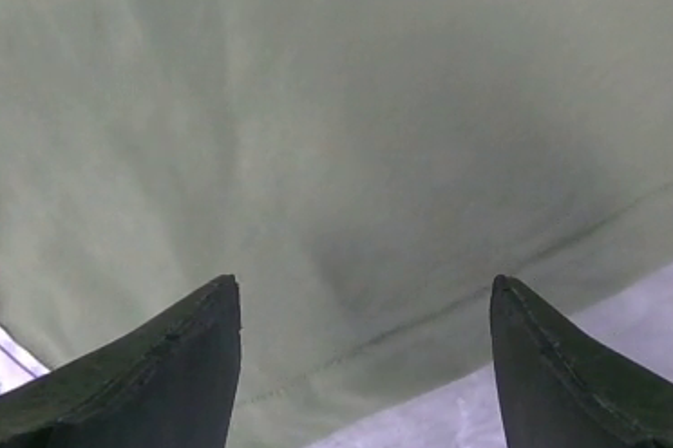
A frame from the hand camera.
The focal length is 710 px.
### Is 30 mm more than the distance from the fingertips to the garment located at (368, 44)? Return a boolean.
False

